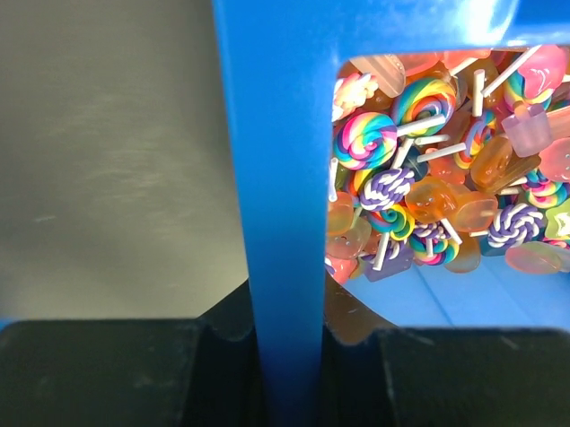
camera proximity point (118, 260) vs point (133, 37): point (133, 37)
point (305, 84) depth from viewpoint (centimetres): 4
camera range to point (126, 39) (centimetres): 12
